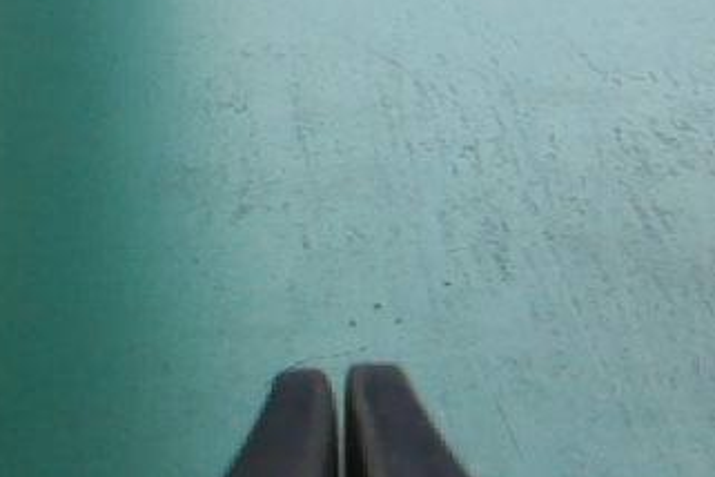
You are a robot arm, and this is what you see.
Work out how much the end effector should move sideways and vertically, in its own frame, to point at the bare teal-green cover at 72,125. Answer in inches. 4.6 inches to the left, 3.7 inches down
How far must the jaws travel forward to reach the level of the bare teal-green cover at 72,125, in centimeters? Approx. 38.2 centimeters
